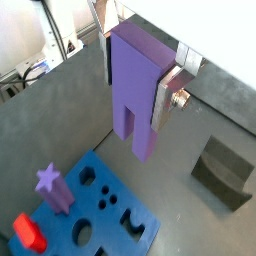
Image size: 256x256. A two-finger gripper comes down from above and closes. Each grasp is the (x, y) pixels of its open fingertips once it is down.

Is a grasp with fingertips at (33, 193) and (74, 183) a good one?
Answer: Yes

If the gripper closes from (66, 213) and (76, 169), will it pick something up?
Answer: No

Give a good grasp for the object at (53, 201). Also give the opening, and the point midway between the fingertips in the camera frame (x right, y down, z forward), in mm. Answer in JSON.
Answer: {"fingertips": [[38, 204], [66, 173]], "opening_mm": 64, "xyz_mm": [-140, 86, 304]}

